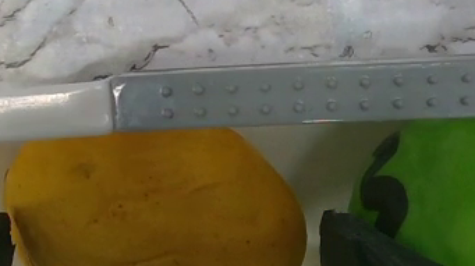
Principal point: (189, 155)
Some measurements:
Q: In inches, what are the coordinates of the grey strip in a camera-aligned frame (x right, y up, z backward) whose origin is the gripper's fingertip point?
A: [2.4, 1.3, 1.8]
